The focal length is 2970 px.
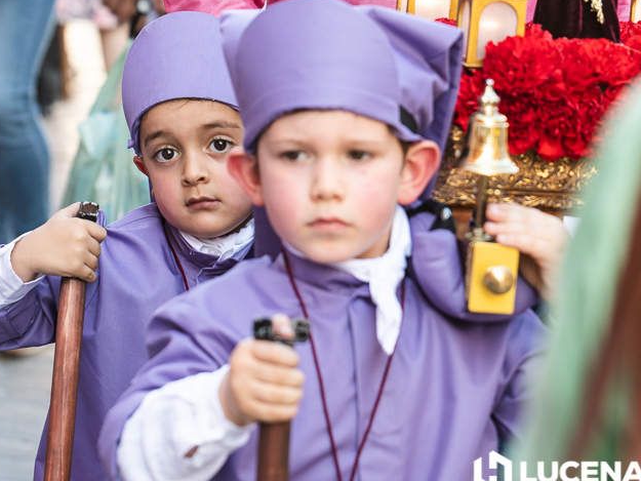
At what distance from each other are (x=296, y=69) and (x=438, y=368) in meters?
0.59

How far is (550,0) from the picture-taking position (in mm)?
5610

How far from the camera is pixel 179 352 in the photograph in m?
4.32

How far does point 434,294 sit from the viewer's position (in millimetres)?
4404

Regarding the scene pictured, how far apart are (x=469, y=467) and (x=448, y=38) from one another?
653 mm

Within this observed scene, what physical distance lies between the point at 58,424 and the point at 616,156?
2.51 metres

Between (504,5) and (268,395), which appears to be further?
(504,5)

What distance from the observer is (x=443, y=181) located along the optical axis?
4.93 m

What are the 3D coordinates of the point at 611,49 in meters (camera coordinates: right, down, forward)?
(0.50, -0.33, 5.11)

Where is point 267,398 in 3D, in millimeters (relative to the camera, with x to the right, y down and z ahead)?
(-68, 200, 3760)

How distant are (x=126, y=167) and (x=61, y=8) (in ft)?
28.9

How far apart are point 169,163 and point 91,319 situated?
35cm

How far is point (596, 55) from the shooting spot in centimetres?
504

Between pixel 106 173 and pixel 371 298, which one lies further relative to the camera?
pixel 106 173

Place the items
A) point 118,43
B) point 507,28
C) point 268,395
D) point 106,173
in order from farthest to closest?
point 118,43, point 106,173, point 507,28, point 268,395

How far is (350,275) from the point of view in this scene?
4.43 meters

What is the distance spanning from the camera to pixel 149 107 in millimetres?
5649

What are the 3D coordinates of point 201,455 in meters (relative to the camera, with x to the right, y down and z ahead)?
(-0.16, 0.29, 3.98)

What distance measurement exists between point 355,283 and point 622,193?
162cm

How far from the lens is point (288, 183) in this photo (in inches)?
165

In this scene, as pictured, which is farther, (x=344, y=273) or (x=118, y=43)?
(x=118, y=43)

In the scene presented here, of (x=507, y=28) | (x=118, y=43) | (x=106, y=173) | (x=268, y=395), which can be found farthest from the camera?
(x=118, y=43)

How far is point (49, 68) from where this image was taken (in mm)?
19671
